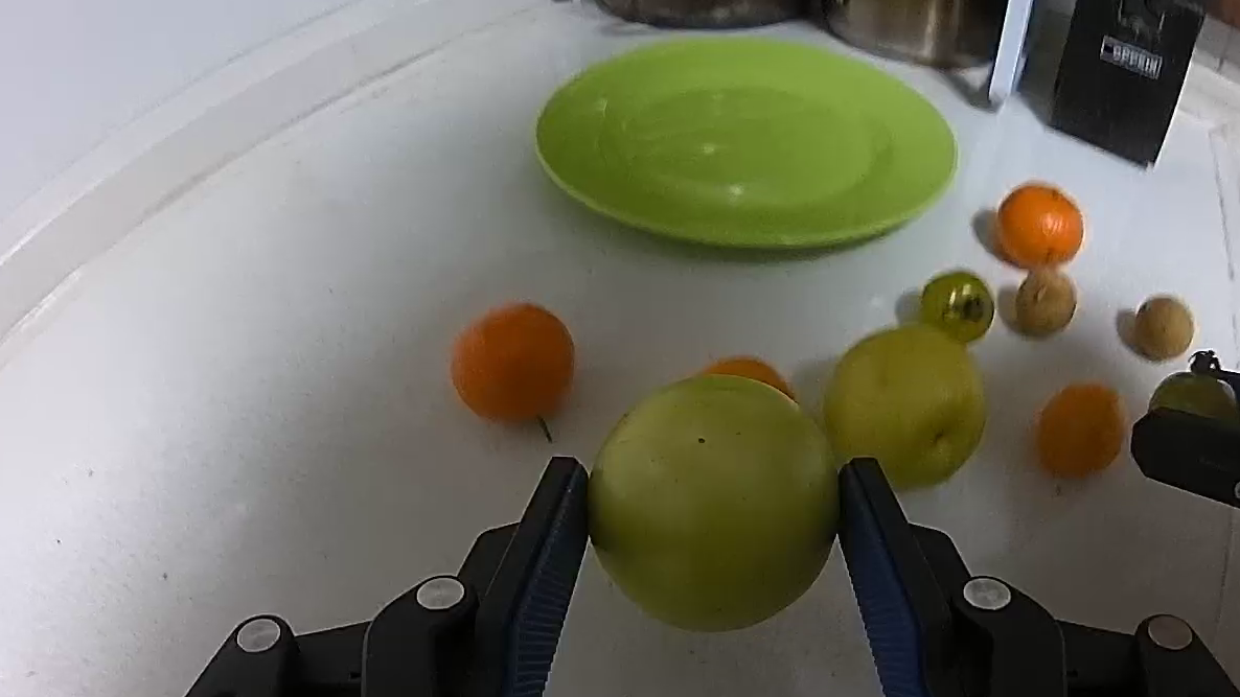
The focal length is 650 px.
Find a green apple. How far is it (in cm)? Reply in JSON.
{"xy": [710, 502], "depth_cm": 10.0}
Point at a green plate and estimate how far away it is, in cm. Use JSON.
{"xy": [757, 143], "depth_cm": 33.4}
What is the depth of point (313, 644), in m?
0.066
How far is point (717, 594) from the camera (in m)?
0.102
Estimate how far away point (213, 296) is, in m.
0.248
